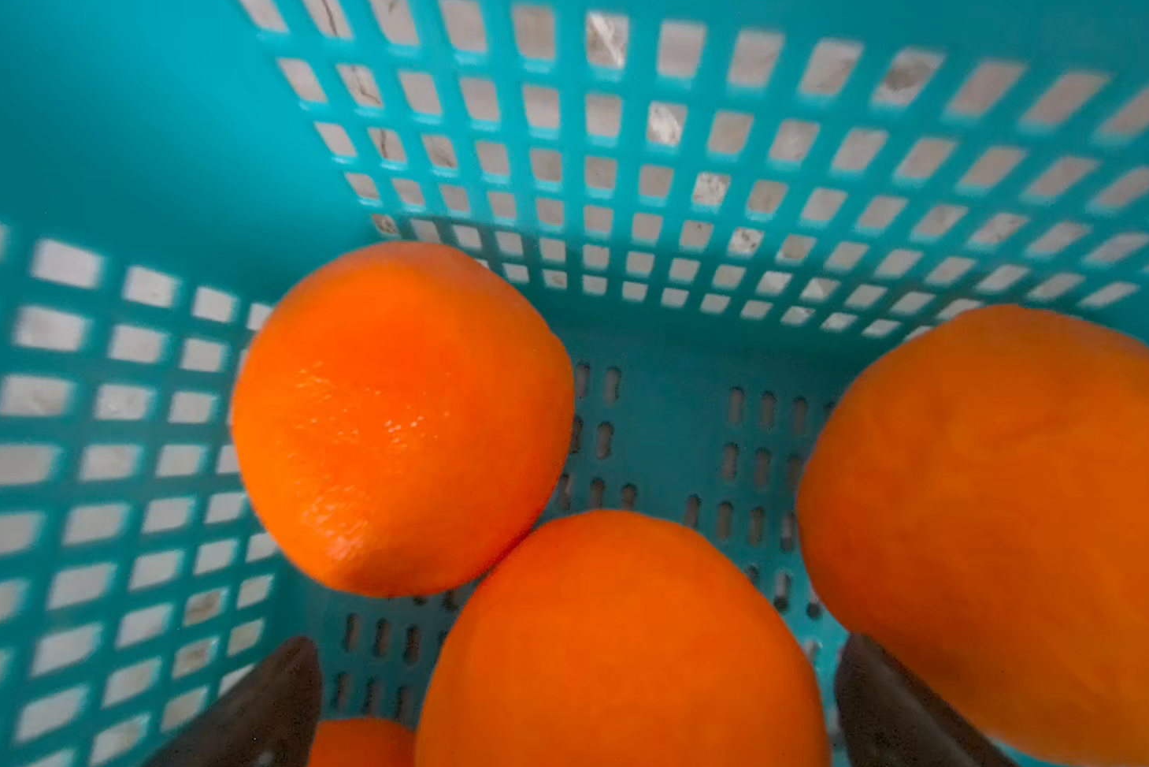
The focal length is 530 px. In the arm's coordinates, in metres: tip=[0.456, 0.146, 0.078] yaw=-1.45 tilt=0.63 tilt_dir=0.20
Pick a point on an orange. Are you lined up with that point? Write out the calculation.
Orange: pixel (403, 396)
Spot straight below the gripper: (581, 664)
Gap right in the image: about -0.031 m
Gap up in the image: about 0.044 m
Image right, in the arm's axes = (cos(yaw), sin(yaw)) = (cos(-1.45), sin(-1.45)) = (0.121, -0.993)
Image up, in the arm's axes = (-sin(yaw), cos(yaw)) = (0.993, 0.121)
Move = gap right * image right + gap up * image up = -0.031 * (0.121, -0.993) + 0.044 * (0.993, 0.121) = (0.040, 0.036) m
New position = tip + move = (0.456, 0.146) + (0.040, 0.036) = (0.496, 0.182) m
Length of the move = sqrt(0.040^2 + 0.036^2) = 0.054 m
Lined up (within 0.02 m)? 0.054 >= 0.02, so no
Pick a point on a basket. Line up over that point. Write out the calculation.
Basket: pixel (787, 123)
Spot straight below the gripper: (581, 664)
Gap right in the image: about 0.034 m
Gap up in the image: about 0.083 m
Image right, in the arm's axes = (cos(yaw), sin(yaw)) = (cos(-1.45), sin(-1.45)) = (0.121, -0.993)
Image up, in the arm's axes = (-sin(yaw), cos(yaw)) = (0.993, 0.121)
Move = gap right * image right + gap up * image up = 0.034 * (0.121, -0.993) + 0.083 * (0.993, 0.121) = (0.087, -0.024) m
New position = tip + move = (0.456, 0.146) + (0.087, -0.024) = (0.543, 0.122) m
Length of the move = sqrt(0.087^2 + (-0.024)^2) = 0.090 m
Lined up before the move (within 0.02 m)? 0.090 >= 0.02, so no
